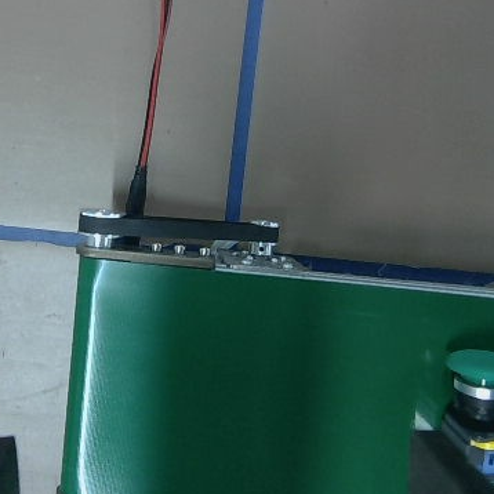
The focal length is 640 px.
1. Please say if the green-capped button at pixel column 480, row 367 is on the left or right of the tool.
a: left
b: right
b
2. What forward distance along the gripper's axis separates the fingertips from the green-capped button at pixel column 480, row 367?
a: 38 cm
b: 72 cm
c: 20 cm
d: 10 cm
c
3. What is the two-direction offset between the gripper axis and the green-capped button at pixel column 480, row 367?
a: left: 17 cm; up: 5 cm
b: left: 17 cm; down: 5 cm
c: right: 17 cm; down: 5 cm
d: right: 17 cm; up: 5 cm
c
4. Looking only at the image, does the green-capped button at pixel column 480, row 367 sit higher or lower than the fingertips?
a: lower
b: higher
b
